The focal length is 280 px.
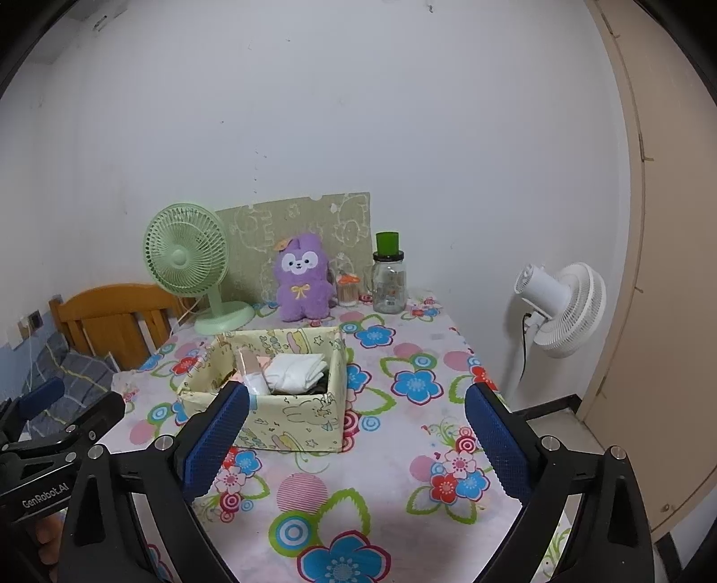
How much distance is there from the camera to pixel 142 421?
0.332 m

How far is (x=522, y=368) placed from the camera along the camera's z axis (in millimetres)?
721

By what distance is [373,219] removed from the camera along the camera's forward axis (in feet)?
2.304

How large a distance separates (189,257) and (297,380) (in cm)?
37.8

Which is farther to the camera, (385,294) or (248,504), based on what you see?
(385,294)

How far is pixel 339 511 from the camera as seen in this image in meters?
0.229

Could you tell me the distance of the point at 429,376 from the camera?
428 mm

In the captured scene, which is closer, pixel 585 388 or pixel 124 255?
pixel 124 255

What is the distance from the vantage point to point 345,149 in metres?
0.623

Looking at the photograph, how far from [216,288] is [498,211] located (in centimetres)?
80.5

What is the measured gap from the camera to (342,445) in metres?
0.297

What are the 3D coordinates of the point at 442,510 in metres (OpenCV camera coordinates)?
(0.089, 0.208, 0.217)

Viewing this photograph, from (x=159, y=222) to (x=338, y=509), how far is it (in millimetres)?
600

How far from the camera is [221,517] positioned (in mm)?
210

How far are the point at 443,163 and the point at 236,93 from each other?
0.602m

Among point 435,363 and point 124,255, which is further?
point 124,255

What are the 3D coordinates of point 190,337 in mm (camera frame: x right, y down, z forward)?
(-418, 76, 603)
